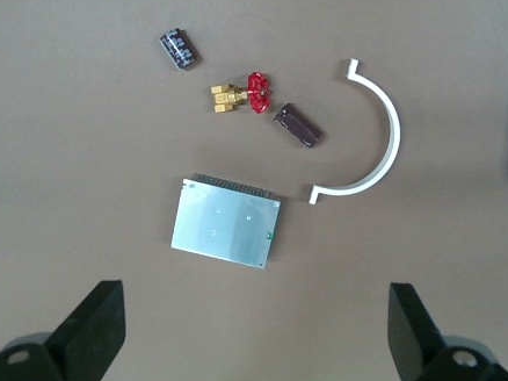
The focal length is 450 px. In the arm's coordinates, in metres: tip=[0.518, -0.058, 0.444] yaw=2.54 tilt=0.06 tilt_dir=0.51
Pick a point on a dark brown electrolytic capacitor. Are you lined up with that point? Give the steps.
Dark brown electrolytic capacitor: pixel (289, 117)
Going straight down, the gripper lands at: (285, 136)
Gap right in the picture: about 0.006 m
Gap up in the picture: about 0.027 m
Picture right, in the arm's axes = (cos(yaw), sin(yaw)) = (cos(2.54), sin(2.54)) = (-0.824, 0.566)
Picture up, in the arm's axes = (-sin(yaw), cos(yaw)) = (-0.566, -0.824)
Move = gap right * picture right + gap up * picture up = 0.006 * (-0.824, 0.566) + 0.027 * (-0.566, -0.824) = (-0.020, -0.019) m
Goal = tip + move = (0.518, -0.058) + (-0.020, -0.019) = (0.498, -0.077) m
Distance to move = sqrt((-0.020)^2 + (-0.019)^2) = 0.028 m
Lined up (within 0.02 m)? 0.028 >= 0.02, so no
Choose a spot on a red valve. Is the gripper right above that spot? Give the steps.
Red valve: pixel (259, 92)
Going straight down, the gripper lands at: (285, 136)
Gap right in the picture: about -0.031 m
Gap up in the picture: about 0.063 m
Picture right, in the arm's axes = (cos(yaw), sin(yaw)) = (cos(2.54), sin(2.54)) = (-0.824, 0.566)
Picture up, in the arm's axes = (-sin(yaw), cos(yaw)) = (-0.566, -0.824)
Move = gap right * picture right + gap up * picture up = -0.031 * (-0.824, 0.566) + 0.063 * (-0.566, -0.824) = (-0.010, -0.069) m
Goal = tip + move = (0.518, -0.058) + (-0.010, -0.069) = (0.508, -0.127) m
Distance to move = sqrt((-0.010)^2 + (-0.069)^2) = 0.070 m
Lined up (within 0.02 m)? 0.070 >= 0.02, so no
